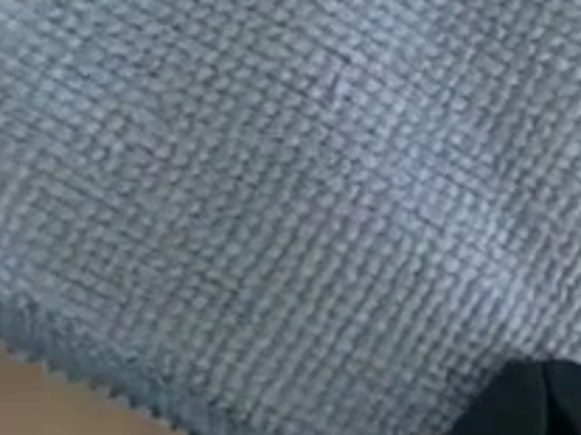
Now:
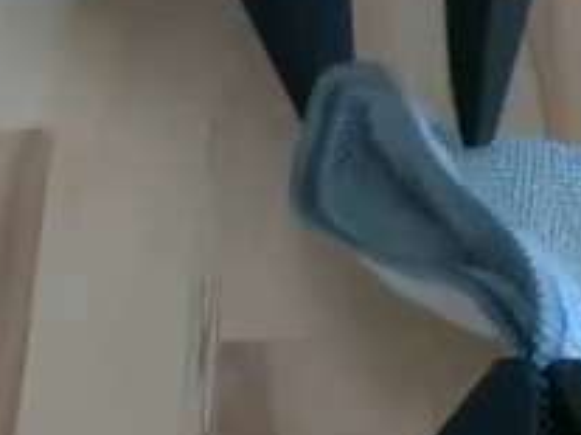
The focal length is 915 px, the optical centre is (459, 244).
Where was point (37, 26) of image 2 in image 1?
out of view
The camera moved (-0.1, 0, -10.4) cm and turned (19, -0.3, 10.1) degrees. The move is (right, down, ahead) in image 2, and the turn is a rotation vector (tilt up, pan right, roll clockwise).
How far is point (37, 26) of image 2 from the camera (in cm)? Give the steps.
Same point in image 1: out of view, so can't triangulate
Depth ≈ 23.7 cm
